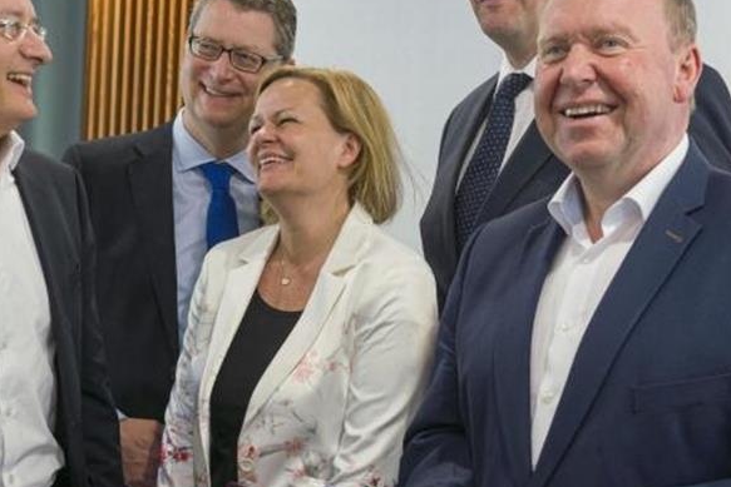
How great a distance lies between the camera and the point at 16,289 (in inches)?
92.1

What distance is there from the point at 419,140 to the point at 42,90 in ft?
5.38

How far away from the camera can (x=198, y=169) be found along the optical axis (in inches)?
120

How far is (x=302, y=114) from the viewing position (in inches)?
107

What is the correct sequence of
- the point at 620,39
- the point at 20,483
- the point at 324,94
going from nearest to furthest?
the point at 620,39, the point at 20,483, the point at 324,94

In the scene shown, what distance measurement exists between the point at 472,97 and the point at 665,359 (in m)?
1.32

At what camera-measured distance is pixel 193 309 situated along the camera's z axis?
2.75 m

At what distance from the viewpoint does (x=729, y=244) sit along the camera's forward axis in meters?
1.82

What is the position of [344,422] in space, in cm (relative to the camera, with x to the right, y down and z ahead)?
(-4, 34, 248)

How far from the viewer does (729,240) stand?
1820 mm

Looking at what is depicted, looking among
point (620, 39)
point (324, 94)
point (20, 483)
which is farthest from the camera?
point (324, 94)

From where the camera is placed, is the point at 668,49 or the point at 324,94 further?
the point at 324,94

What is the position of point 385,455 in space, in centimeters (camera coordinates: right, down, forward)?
(4, 40, 242)

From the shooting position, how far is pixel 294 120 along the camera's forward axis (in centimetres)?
273

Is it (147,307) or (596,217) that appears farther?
(147,307)

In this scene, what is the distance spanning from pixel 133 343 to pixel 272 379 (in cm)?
58

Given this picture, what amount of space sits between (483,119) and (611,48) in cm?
97

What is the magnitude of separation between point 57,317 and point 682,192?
45.8 inches

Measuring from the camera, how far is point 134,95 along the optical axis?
301 inches

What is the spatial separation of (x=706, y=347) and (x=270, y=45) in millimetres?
1614

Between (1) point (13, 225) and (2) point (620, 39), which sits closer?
(2) point (620, 39)

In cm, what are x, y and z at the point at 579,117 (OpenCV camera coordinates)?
(31, -18, 192)

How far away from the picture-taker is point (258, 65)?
121 inches
